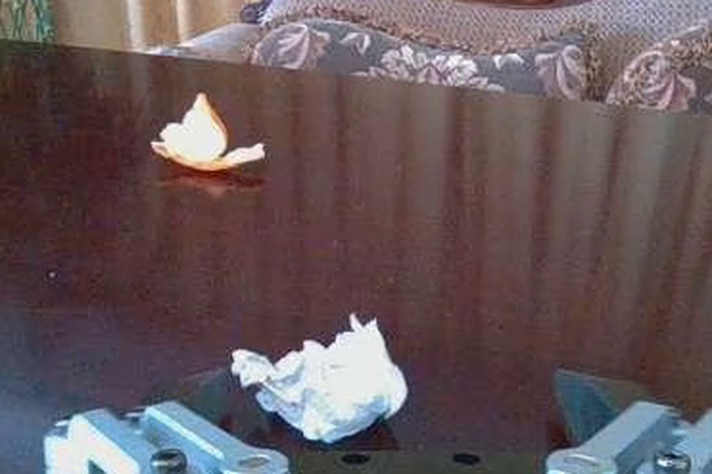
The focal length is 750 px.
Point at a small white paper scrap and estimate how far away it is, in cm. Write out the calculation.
Pixel: (332, 390)
Edges: (260, 403), (392, 364)
Apparent size = √((392 − 260)² + (403 − 364)²) = 138 px
Real size ≈ 3.9 cm
Depth = focal length × real size ÷ apparent size = 750 × 3.9 ÷ 138 = 21.2 cm
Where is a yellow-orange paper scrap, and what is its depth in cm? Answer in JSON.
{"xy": [192, 142], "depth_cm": 38.7}
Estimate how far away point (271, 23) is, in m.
1.58
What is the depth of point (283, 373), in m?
0.20
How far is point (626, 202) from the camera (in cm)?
34.9
